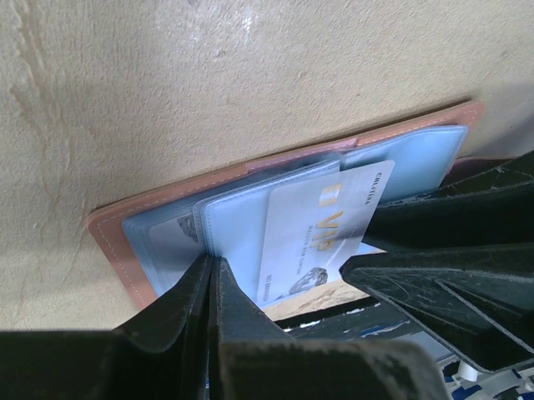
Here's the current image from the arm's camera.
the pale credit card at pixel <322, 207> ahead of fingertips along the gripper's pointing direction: 17 millimeters
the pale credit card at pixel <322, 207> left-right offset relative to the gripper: 46 millimeters right
